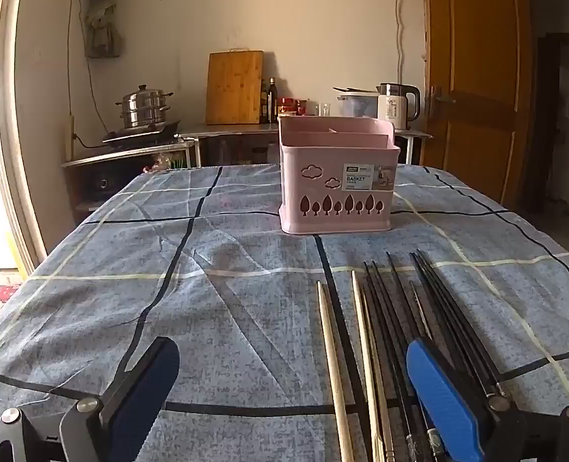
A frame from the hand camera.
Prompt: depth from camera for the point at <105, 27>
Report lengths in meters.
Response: 1.302 m

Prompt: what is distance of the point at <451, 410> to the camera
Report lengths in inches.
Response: 2.7 in

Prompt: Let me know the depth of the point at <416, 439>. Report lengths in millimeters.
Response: 135 mm

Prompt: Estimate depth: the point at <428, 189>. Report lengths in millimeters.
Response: 568 mm

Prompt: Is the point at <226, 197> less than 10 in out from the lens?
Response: no

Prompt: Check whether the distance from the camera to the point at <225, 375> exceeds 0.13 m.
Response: yes

